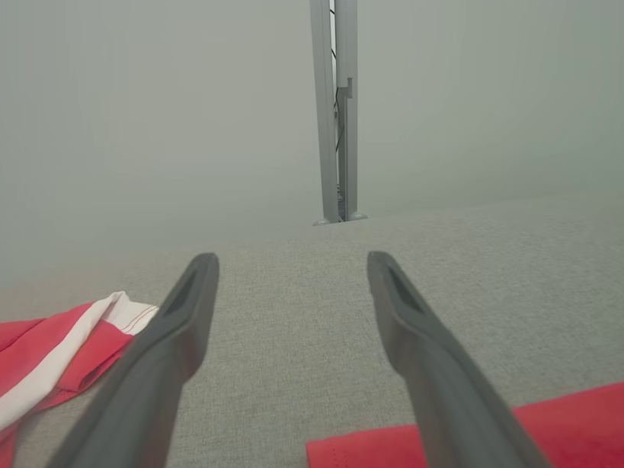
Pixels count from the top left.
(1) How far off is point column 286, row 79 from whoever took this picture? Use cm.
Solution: 61.6 centimetres
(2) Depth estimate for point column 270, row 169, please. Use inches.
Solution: 26.8 inches
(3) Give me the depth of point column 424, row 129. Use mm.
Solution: 692 millimetres
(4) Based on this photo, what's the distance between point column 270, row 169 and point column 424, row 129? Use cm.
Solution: 29.0 centimetres
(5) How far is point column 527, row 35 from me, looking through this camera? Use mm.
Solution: 635 millimetres
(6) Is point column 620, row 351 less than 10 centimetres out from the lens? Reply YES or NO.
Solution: NO
